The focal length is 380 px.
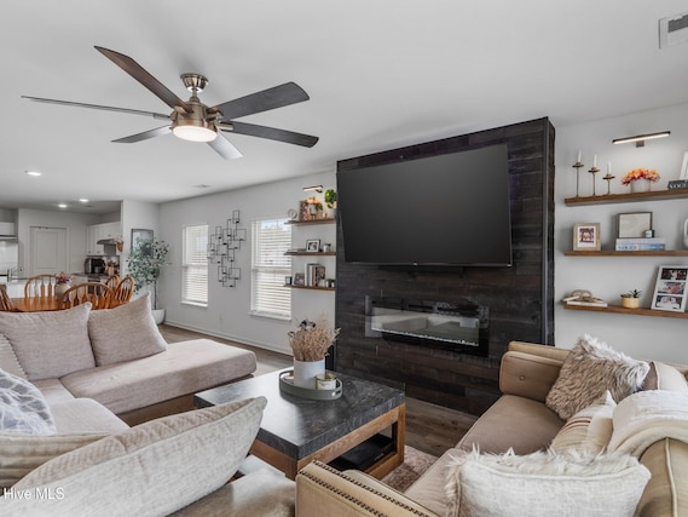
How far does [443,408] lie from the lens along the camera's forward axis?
11.2 feet

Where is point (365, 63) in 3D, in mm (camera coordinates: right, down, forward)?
(126, -1125, 2175)

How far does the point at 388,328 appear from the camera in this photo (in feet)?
12.8

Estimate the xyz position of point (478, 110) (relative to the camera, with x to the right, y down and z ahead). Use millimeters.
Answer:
(1017, -1117, 2854)

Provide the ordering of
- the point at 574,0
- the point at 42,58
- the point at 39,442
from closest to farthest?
the point at 39,442 < the point at 574,0 < the point at 42,58

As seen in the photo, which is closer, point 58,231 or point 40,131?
point 40,131

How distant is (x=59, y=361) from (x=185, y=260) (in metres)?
4.53

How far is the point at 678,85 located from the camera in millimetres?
2434

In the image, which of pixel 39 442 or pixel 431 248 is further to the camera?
pixel 431 248

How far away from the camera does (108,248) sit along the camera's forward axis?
8.34m

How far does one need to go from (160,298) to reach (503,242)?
666cm

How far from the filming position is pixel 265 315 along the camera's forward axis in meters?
5.50

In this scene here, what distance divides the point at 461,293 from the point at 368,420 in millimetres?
1739

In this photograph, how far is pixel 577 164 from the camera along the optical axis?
300 cm

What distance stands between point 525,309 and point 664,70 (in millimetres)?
1778

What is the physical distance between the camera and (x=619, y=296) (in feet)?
9.58

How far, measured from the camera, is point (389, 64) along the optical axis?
2191mm

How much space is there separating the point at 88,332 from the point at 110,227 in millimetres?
6164

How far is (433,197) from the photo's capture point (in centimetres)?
328

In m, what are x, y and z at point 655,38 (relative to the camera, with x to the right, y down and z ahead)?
(1.59, -1.12, 1.93)

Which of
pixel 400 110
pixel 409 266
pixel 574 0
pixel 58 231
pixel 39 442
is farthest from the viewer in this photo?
pixel 58 231

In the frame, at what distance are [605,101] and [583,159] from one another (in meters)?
0.52

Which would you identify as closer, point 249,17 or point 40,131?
point 249,17
